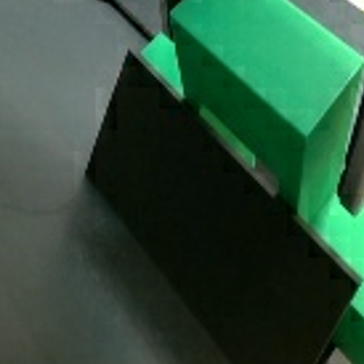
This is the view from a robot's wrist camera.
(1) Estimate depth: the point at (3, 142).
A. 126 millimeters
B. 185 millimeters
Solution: B
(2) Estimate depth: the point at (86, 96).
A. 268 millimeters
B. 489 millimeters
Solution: A
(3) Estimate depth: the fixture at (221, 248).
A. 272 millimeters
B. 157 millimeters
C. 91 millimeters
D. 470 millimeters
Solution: B
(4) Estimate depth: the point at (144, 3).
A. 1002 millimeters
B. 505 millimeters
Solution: B
